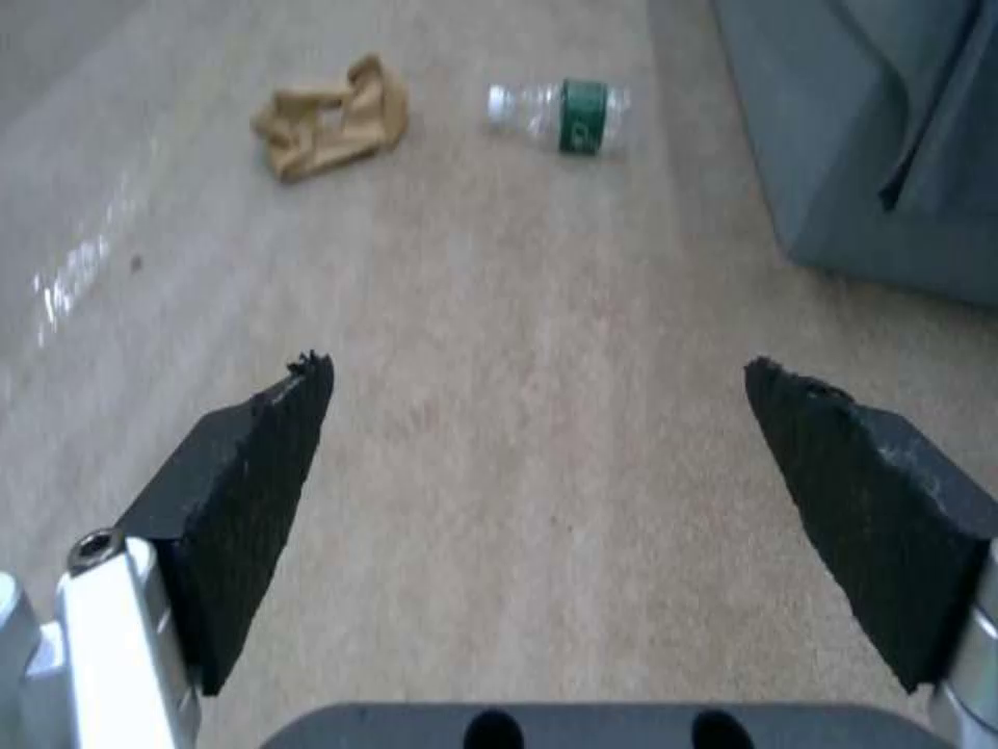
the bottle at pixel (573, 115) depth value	605 mm.
